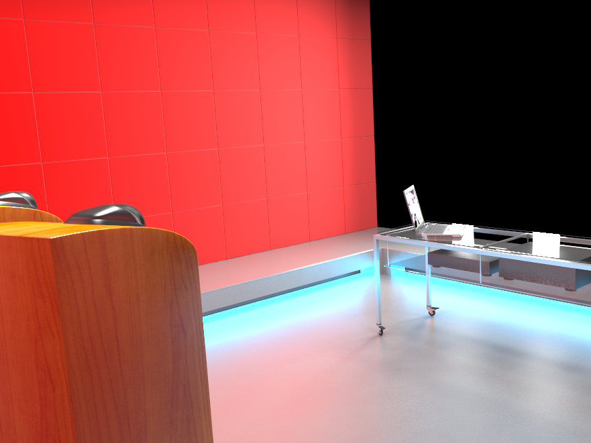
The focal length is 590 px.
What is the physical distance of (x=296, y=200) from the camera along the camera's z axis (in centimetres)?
584

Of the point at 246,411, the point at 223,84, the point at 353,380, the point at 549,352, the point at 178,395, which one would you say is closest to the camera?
the point at 178,395

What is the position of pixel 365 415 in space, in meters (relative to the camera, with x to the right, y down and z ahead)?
(0.34, 0.94, 2.88)

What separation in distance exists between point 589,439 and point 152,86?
152 inches

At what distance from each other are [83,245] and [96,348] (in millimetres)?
120

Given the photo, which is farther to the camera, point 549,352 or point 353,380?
point 549,352

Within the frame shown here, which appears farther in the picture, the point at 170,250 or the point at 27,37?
the point at 27,37

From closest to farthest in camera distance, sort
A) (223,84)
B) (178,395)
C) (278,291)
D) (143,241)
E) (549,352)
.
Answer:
(143,241), (178,395), (549,352), (278,291), (223,84)

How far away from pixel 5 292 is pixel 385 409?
2534 millimetres

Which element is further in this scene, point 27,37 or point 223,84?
point 223,84

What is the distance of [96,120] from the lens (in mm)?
4514

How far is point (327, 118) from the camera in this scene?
601 centimetres

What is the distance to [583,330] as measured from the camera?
384 centimetres

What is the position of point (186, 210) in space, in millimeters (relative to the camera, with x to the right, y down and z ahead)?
(-935, -92, 5074)

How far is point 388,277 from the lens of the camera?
542cm

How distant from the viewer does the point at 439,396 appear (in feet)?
9.96

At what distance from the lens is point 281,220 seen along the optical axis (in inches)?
226

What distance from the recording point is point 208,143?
5.16 meters

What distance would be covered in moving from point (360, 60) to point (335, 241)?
1.93m

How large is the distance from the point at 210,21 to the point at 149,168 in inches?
54.0

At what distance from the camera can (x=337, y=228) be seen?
6.23 m

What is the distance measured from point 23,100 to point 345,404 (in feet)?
9.98

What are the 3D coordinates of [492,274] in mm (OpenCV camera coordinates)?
(1147, 310, 3489)
